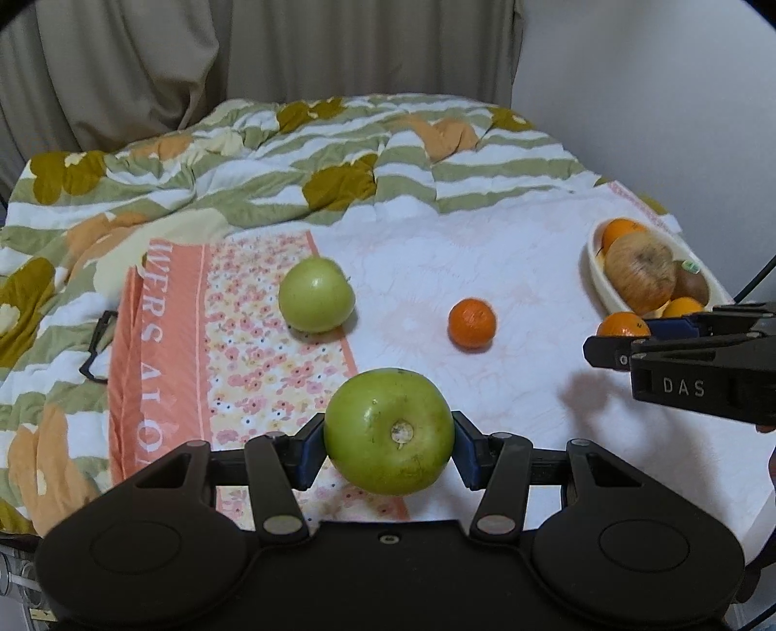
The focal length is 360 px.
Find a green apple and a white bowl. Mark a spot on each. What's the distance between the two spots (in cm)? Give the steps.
Green apple: pixel (389, 432), depth: about 12.2 cm
White bowl: pixel (672, 240), depth: about 33.1 cm
Gap across the image: about 37.7 cm
Depth gap = 33.1 - 12.2 = 20.9 cm
Total distance = sqrt(gap across the image^2 + depth gap^2) = sqrt(37.7^2 + 20.9^2) = 43.1 cm
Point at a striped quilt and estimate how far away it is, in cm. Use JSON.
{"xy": [235, 158], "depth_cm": 71.6}
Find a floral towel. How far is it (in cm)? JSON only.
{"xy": [224, 373], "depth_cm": 24.8}
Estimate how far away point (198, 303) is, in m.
0.288
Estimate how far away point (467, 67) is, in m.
1.185
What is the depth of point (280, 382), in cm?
24.8
